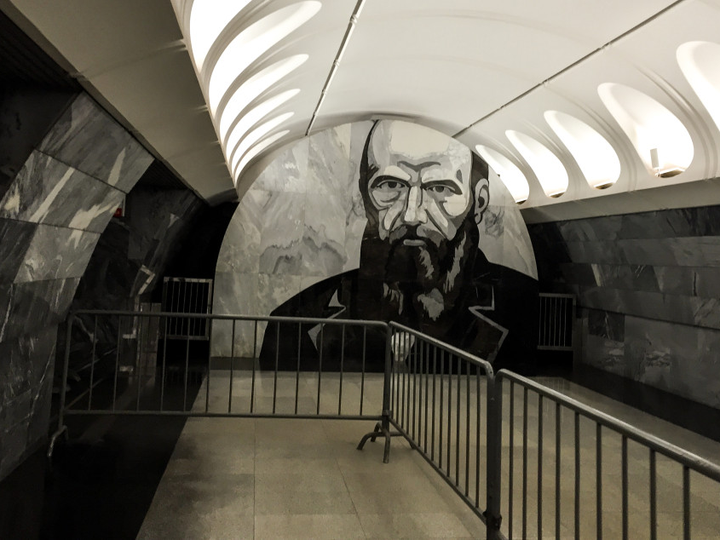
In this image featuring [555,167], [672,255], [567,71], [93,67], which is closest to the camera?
[93,67]

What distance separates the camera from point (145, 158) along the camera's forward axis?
626 cm

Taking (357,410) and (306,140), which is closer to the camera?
(357,410)

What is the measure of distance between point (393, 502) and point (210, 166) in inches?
190

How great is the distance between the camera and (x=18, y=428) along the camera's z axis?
5620mm

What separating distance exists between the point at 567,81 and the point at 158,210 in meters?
5.97

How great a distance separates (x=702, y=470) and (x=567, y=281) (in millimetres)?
11685

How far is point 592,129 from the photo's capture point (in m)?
10.1

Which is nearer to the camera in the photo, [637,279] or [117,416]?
[117,416]

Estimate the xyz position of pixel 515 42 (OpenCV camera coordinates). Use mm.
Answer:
(1924, -2811, 7964)

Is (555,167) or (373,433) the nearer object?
(373,433)

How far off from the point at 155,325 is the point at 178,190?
10.0 ft

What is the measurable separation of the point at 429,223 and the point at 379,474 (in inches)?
298

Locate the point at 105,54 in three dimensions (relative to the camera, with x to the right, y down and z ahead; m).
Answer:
(-1.35, -1.14, 3.52)

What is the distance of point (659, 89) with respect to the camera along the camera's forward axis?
747 cm

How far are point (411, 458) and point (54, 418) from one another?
3732 mm

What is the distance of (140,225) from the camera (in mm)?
9455

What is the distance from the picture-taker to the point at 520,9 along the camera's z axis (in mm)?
7111

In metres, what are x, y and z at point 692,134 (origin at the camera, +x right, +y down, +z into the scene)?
(3.92, -1.60, 7.53)

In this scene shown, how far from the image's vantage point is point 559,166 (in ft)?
39.3

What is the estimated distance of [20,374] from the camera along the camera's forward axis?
18.2ft

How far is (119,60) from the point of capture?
3644 millimetres

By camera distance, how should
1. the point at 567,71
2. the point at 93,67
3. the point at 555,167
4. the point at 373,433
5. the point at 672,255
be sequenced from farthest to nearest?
the point at 555,167 > the point at 672,255 > the point at 567,71 > the point at 373,433 > the point at 93,67
